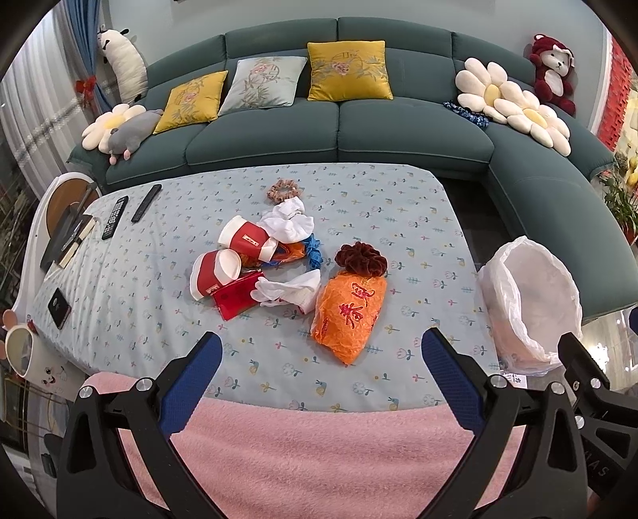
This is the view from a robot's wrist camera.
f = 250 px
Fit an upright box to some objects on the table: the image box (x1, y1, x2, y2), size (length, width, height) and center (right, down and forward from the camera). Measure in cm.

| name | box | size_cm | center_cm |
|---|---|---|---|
| orange plastic bag | [311, 271, 387, 364] | [13.1, 8.0, 3.5] | [4.1, 7.1, 33.5] |
| red paper cup | [190, 249, 241, 300] | [8.8, 7.2, 6.9] | [-16.9, 2.4, 36.8] |
| red paper cup | [218, 216, 278, 262] | [7.9, 6.5, 8.2] | [-10.6, -2.8, 39.4] |

